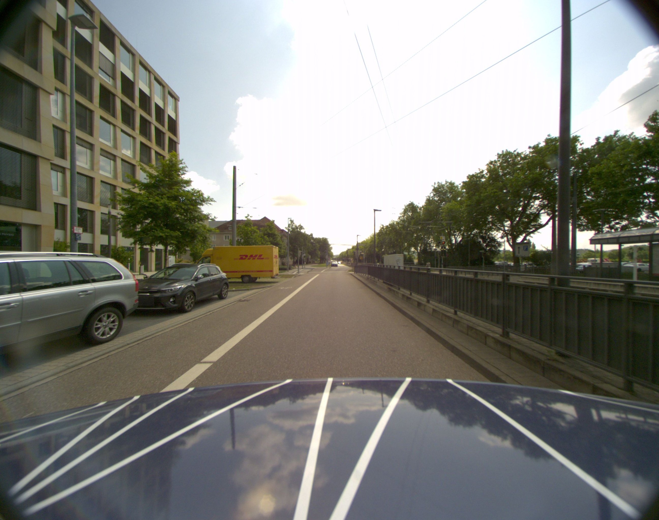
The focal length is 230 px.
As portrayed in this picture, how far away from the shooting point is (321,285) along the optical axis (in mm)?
15715

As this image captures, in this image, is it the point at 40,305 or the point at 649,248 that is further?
the point at 649,248

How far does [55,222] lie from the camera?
42.8ft

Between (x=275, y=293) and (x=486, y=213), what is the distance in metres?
31.5

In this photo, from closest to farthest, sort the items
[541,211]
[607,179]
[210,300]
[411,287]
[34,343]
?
[34,343] → [411,287] → [210,300] → [607,179] → [541,211]

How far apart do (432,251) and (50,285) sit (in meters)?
64.8

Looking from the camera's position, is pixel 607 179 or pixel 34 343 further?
pixel 607 179

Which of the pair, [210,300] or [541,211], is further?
[541,211]

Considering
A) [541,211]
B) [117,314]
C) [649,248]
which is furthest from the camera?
[541,211]

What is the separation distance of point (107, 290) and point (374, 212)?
45.0 ft

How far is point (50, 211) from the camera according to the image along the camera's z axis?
12.8 m

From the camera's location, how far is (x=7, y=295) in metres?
3.31

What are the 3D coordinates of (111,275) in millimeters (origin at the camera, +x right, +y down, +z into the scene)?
(-4673, 281, 4939)

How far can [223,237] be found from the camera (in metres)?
67.7

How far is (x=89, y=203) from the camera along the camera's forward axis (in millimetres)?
25251

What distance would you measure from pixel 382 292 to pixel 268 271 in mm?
9284

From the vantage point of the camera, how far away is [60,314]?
381cm

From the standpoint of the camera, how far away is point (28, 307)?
11.3 ft

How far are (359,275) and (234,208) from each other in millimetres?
14448

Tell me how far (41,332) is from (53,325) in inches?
6.6

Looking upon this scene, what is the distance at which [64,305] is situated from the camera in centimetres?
388

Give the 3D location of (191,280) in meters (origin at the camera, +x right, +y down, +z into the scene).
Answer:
(-4.71, 0.62, 7.83)

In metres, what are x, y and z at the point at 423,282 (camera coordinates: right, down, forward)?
(2.62, 0.57, 6.51)
